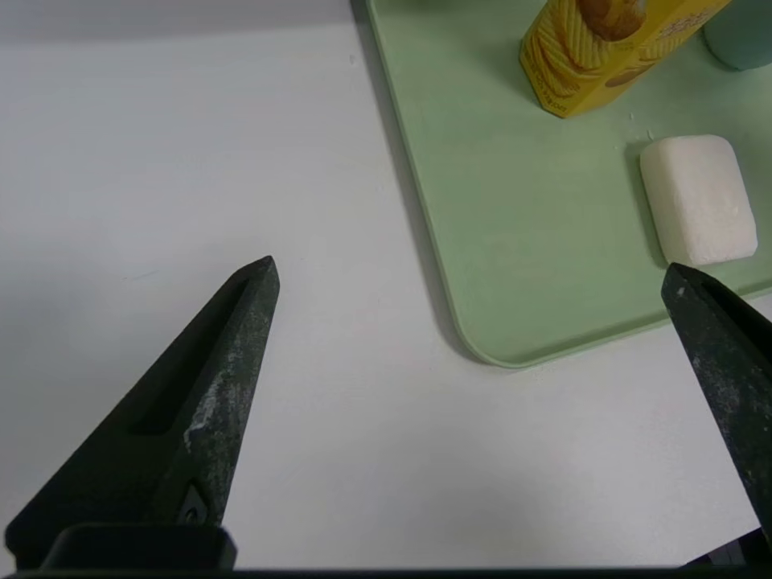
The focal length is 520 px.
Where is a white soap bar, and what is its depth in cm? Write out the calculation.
Position in the image: (699, 203)
Edge pixels: (682, 136), (714, 262)
Size in pixels = sqrt((714 - 682)**2 + (262 - 136)**2) = 130 px
True size ~ 8.3 cm
Depth = focal length * true size / size in pixels = 520 * 8.3 / 130 = 33.2 cm
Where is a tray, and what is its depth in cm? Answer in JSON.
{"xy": [527, 175], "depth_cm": 32.3}
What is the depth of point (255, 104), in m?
0.28
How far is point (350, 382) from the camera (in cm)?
27.2
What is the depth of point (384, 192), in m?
0.30
